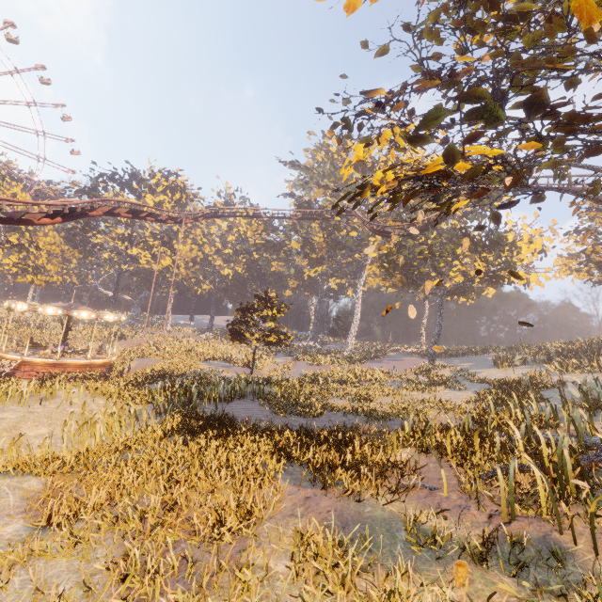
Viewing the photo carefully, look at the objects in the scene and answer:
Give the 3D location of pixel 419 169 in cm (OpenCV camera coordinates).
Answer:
(265, -292, 669)

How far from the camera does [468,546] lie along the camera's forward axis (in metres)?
4.29

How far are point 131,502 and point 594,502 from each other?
7690 millimetres

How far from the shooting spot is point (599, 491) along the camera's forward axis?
5668 millimetres

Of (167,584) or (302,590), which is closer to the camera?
(302,590)

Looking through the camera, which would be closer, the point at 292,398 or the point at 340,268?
the point at 292,398

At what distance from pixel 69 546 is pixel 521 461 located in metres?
9.29

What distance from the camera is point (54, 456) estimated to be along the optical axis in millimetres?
8539

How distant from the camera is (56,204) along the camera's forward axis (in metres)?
15.4

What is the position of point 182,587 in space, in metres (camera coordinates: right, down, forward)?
(-1.44, 3.46, 3.64)

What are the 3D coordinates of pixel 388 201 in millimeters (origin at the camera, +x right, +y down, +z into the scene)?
(2475, -2823, 8562)

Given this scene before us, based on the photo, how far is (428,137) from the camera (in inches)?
179

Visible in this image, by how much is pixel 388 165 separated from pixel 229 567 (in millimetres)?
48326

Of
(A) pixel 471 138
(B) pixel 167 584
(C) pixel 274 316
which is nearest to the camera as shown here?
(B) pixel 167 584

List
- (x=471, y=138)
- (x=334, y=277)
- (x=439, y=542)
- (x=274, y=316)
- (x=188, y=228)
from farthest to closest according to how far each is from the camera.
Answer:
(x=188, y=228)
(x=334, y=277)
(x=274, y=316)
(x=471, y=138)
(x=439, y=542)

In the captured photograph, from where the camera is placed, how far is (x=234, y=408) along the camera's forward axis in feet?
46.0

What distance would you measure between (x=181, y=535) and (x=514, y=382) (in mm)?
18288

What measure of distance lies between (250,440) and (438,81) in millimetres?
9815

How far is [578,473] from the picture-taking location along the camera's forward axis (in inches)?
252

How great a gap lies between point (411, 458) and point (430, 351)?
2462cm

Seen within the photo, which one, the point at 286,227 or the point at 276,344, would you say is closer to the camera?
the point at 276,344

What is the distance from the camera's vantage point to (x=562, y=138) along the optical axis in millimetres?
5004

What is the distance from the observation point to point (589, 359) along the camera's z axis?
20.4 meters
